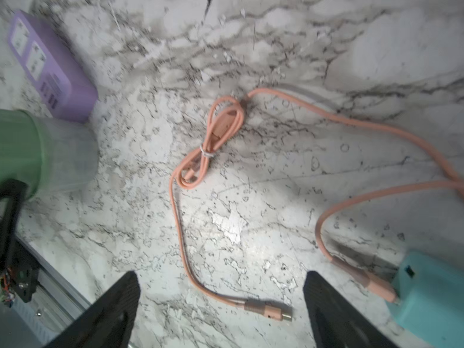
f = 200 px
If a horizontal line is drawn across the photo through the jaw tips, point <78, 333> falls below it.
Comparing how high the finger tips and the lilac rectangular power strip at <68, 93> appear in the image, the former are lower.
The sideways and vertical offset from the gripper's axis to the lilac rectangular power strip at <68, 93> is 0.177 m left and 0.061 m up.
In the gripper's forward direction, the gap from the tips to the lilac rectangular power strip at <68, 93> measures 0.175 m.
